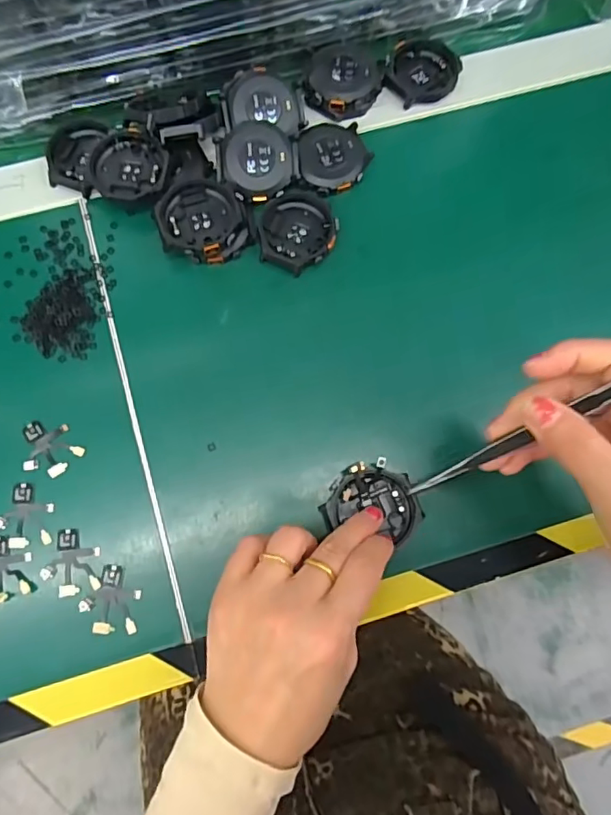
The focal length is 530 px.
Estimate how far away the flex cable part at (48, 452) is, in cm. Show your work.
Endpoints: (30, 451), (86, 451)
Actual size ≈ 3.3 cm
Apparent size = 86 - 30 = 56 px
Distance = focal length · actual size / apparent size = 530 · 3.3 / 56 = 31.2 cm
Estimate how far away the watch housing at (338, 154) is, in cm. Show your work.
Endpoints: (297, 157), (372, 157)
Actual size ≈ 5.0 cm
Apparent size = 372 - 297 = 75 px
Distance = focal length · actual size / apparent size = 530 · 5.0 / 75 = 35.3 cm
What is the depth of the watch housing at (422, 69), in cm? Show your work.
Endpoints: (384, 69), (462, 69)
Actual size ≈ 5.4 cm
Apparent size = 462 - 384 = 78 px
Distance = focal length · actual size / apparent size = 530 · 5.4 / 78 = 36.7 cm
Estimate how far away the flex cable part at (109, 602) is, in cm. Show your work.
Endpoints: (108, 563), (108, 635)
Actual size ≈ 3.9 cm
Apparent size = 635 - 563 = 72 px
Distance = focal length · actual size / apparent size = 530 · 3.9 / 72 = 28.7 cm
